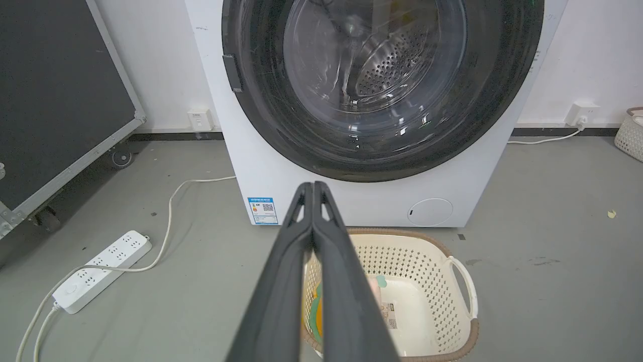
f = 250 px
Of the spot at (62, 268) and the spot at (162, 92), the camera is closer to the spot at (62, 268).
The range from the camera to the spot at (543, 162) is 920 mm.
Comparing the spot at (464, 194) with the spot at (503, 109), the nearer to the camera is the spot at (503, 109).
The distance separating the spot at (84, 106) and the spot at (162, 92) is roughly 308 mm.
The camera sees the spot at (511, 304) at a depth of 534 mm.
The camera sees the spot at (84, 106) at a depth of 811 mm.
